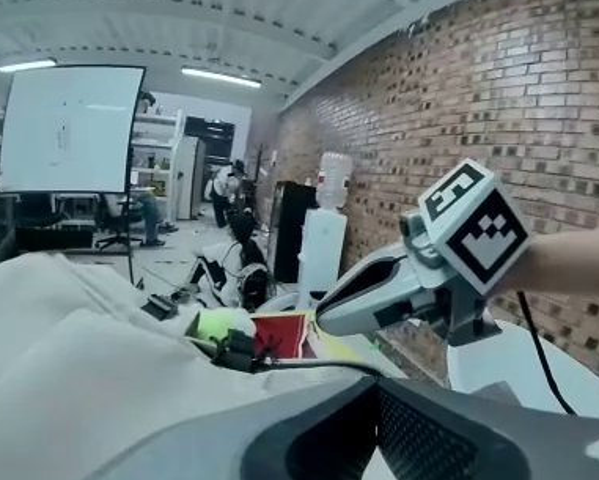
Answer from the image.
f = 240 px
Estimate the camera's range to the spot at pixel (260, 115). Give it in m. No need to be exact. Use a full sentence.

The distance between the camera and the spot at pixel (260, 115) comes out to 4.5 meters.

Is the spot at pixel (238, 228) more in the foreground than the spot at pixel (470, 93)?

no

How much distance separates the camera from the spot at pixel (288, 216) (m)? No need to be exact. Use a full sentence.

Along the camera's viewing axis, the spot at pixel (288, 216) is 2.4 meters out.

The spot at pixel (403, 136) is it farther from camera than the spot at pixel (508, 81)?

yes

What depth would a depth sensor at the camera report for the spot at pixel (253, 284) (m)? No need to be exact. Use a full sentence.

In this image, the depth of the spot at pixel (253, 284) is roughly 1.7 meters.

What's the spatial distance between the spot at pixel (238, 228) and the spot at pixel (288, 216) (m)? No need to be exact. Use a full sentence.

The spot at pixel (238, 228) and the spot at pixel (288, 216) are 0.7 meters apart.

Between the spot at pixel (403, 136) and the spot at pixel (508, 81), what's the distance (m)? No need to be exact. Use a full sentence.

The real-world distance between the spot at pixel (403, 136) and the spot at pixel (508, 81) is approximately 0.7 meters.

